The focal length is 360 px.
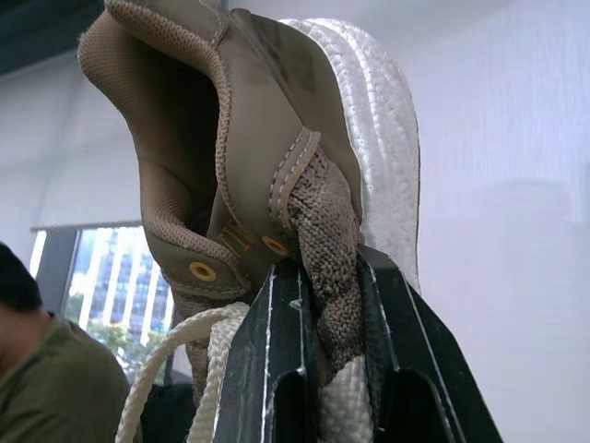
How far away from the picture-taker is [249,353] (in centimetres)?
6.4

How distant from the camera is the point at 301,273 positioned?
7.6cm

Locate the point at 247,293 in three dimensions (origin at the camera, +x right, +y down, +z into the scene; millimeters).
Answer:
(-13, 19, 97)

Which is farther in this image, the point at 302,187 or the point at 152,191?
the point at 152,191

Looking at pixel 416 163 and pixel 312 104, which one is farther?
pixel 416 163

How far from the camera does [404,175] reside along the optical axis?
5.01 inches

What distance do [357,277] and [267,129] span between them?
0.126 ft

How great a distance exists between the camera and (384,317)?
0.066m

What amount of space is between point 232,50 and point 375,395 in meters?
0.079

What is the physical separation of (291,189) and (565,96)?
43.39 inches

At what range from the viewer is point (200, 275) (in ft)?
0.320

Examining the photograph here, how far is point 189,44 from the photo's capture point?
82mm

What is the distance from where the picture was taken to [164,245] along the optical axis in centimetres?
9.6

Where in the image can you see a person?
(45,368)

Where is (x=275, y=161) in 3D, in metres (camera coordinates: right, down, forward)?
(-0.005, -0.013, 0.080)

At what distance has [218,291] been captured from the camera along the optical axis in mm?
99

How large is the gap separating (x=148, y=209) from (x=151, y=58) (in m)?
0.041
